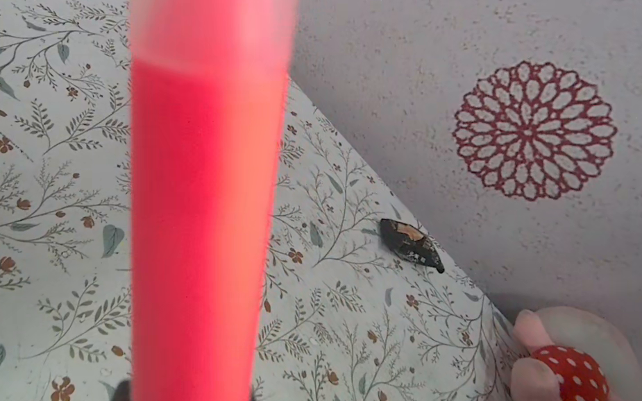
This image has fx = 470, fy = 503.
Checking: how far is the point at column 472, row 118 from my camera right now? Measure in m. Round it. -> The point at column 472, row 118 sits about 0.72 m away.
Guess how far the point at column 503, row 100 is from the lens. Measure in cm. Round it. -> Depth: 70 cm.
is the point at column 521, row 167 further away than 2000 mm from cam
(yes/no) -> no
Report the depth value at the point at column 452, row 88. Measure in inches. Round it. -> The depth is 28 in.
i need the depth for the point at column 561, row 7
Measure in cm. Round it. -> Roughly 64 cm.
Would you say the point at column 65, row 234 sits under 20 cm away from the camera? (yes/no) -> no
